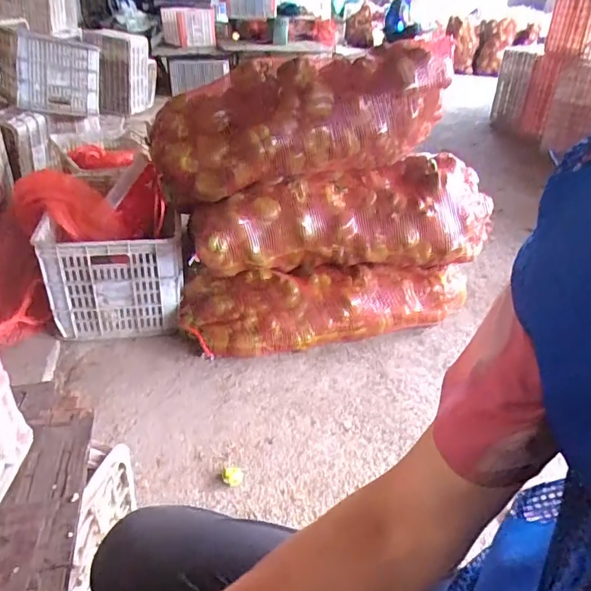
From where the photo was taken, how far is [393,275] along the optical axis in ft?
4.22

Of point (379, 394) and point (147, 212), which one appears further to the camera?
point (147, 212)

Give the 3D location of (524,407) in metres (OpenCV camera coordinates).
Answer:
(0.121, 0.059, 0.254)

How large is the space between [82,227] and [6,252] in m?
0.18

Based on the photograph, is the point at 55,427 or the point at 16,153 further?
the point at 16,153

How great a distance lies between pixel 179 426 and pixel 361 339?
1.686ft

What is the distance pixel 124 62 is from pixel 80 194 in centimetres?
139.3

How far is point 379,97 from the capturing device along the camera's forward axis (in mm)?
1139

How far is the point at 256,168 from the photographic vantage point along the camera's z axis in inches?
44.09

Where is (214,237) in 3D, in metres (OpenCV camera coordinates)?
(-0.181, -0.129, 1.077)

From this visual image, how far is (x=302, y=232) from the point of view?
1177mm

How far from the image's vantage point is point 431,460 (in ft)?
1.04

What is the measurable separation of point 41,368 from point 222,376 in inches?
17.12

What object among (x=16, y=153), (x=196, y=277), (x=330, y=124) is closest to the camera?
(x=330, y=124)

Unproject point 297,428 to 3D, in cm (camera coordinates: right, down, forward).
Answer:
(0.4, 29.0, 105.4)

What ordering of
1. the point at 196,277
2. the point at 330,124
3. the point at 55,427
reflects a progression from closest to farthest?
1. the point at 55,427
2. the point at 330,124
3. the point at 196,277

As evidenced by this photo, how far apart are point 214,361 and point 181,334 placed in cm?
14.7

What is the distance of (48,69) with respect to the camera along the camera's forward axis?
168.9cm

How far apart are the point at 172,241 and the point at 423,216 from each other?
62.2cm

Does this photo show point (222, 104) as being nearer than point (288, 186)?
No

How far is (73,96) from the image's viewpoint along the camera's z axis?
71.44 inches

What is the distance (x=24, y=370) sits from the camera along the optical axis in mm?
1117

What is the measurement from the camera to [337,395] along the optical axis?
1131 mm
